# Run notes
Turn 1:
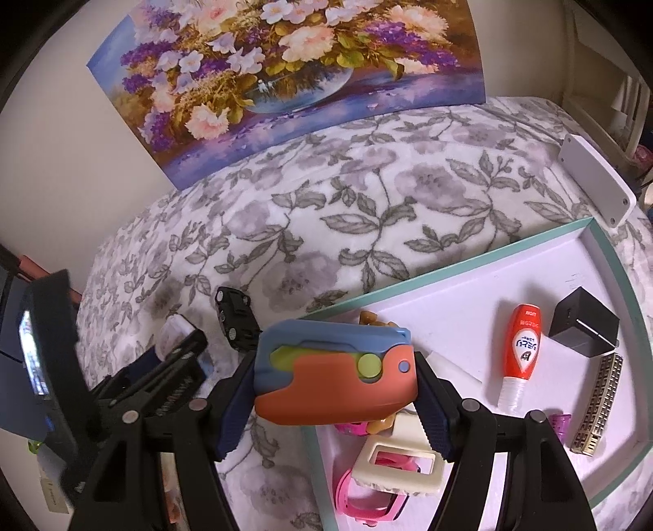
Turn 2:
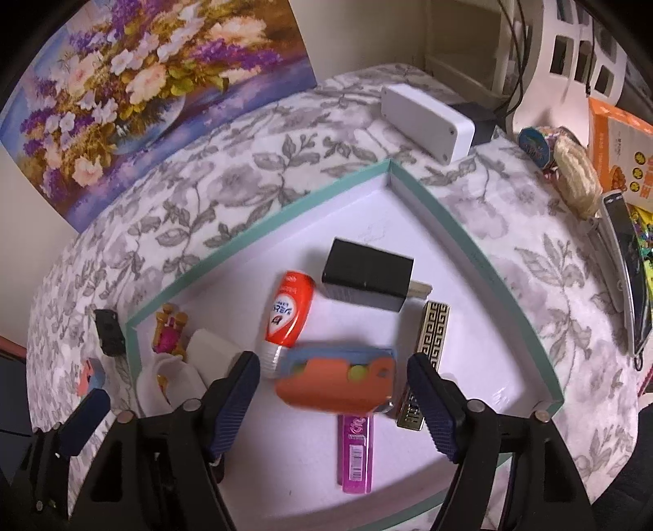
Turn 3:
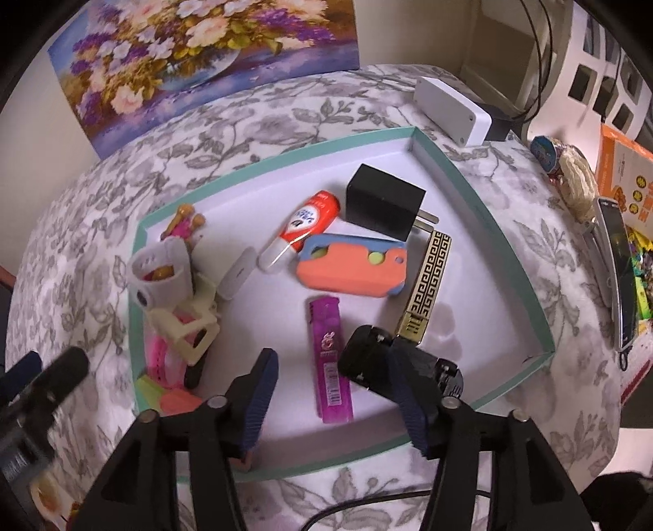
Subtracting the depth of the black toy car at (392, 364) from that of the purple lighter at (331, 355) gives 0.04 m.
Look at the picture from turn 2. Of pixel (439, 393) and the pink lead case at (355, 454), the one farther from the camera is the pink lead case at (355, 454).
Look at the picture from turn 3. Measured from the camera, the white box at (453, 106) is 0.20 m away.
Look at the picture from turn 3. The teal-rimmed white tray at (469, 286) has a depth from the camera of 0.17 m.
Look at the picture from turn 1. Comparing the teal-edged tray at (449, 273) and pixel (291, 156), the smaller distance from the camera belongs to the teal-edged tray at (449, 273).
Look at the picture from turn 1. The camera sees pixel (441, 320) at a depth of 0.18 m.
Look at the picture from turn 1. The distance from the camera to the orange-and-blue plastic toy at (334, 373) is 0.10 m.
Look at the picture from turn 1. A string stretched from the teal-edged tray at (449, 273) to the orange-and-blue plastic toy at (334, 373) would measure 0.12 m.
